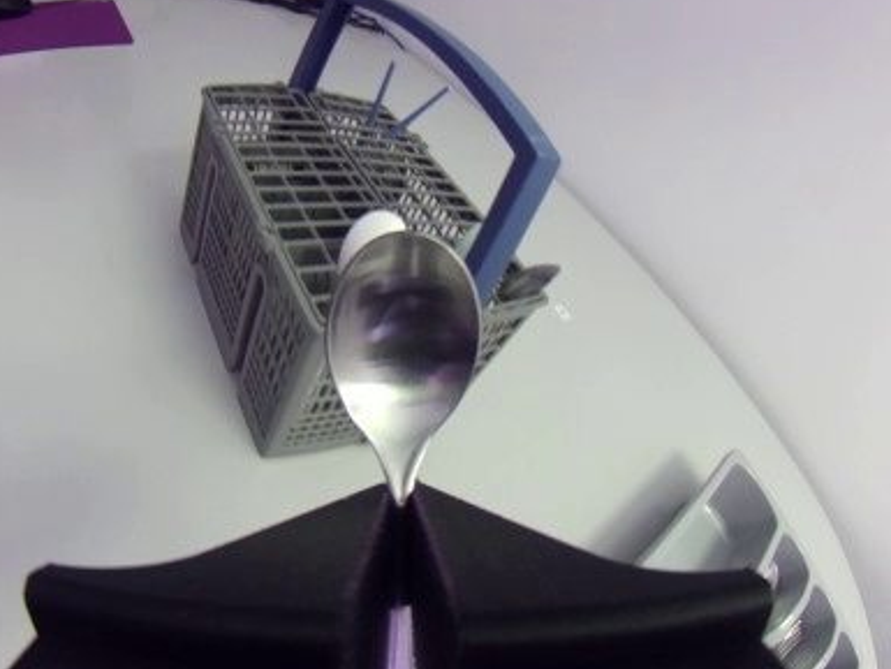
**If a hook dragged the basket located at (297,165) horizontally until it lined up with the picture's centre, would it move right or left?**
Right.

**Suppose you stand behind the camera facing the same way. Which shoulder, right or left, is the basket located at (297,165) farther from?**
Right.

